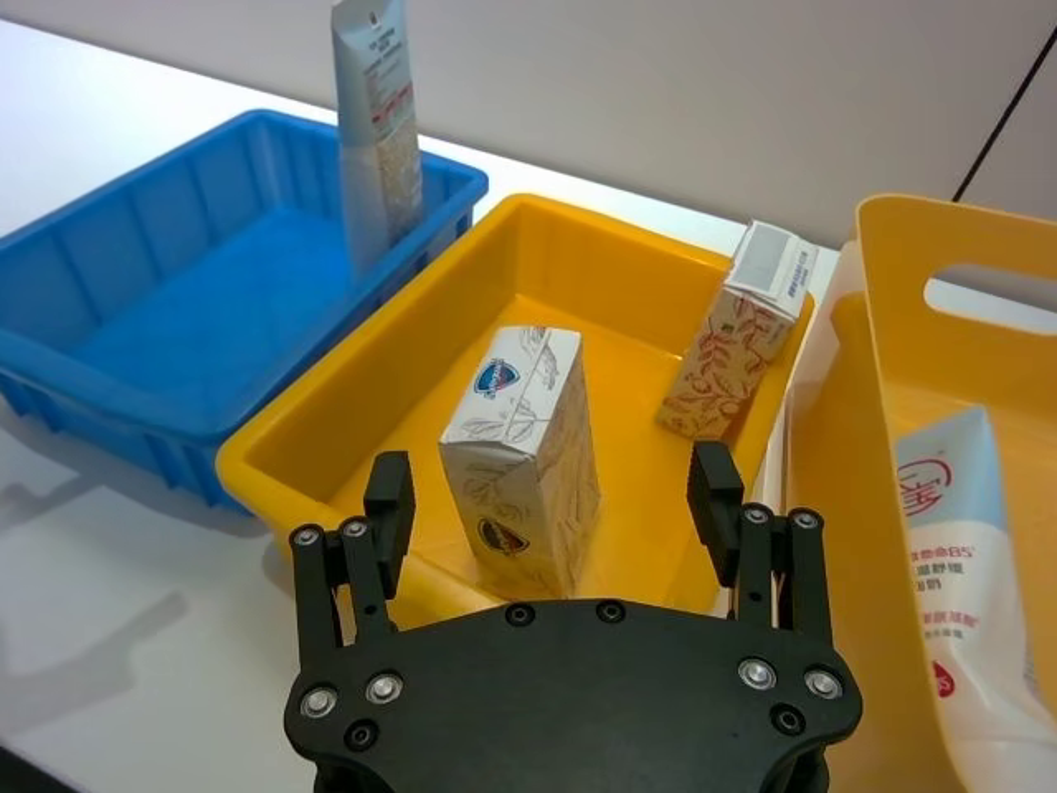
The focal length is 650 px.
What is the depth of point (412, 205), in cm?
36.1
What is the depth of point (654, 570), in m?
0.293
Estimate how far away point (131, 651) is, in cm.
25.2
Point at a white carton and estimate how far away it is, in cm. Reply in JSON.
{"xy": [516, 436], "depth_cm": 20.5}
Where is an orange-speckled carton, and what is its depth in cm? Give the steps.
Position in the image: (727, 347)
Edge pixels: (693, 438), (791, 234)
Size in pixels = √((791 − 693)² + (438 − 234)²) = 226 px
True size ≈ 11.1 cm
Depth = focal length × true size / size in pixels = 650 × 11.1 / 226 = 31.9 cm
